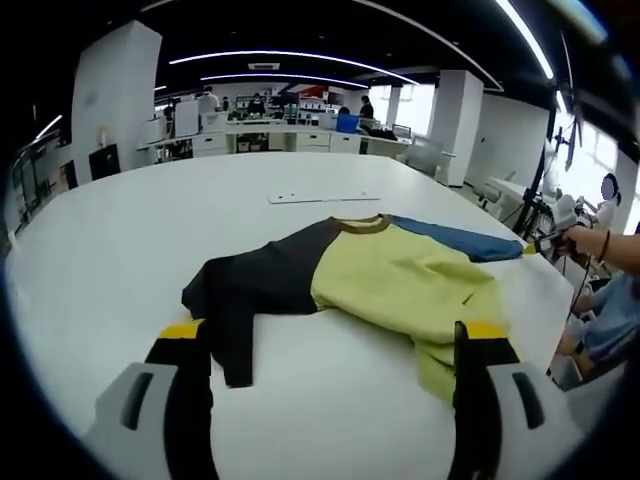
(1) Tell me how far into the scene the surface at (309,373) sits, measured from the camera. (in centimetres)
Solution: ~17.5 cm
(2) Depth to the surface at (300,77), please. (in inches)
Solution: ~192.7 in
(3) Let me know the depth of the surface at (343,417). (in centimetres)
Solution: ~13.7 cm
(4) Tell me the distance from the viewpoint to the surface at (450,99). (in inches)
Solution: ~120.3 in
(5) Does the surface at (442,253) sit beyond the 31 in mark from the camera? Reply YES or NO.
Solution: NO
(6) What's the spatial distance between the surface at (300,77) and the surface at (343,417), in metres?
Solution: ~6.827 m
